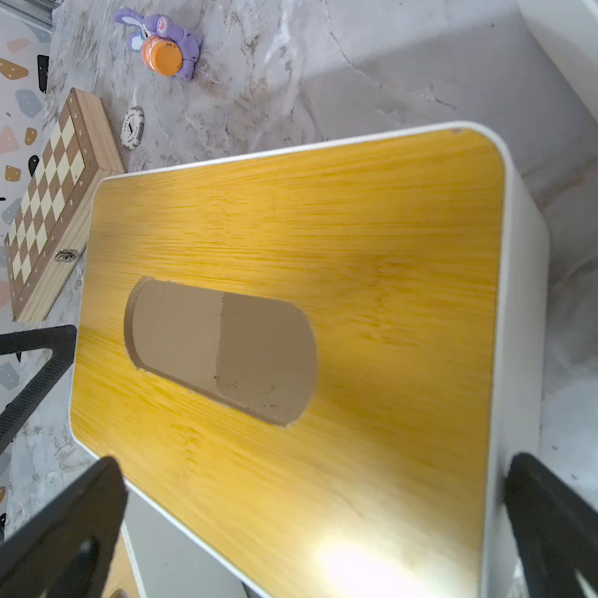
Check whether the width of the small toy is under 20 millimetres.
A: Yes
B: No
B: No
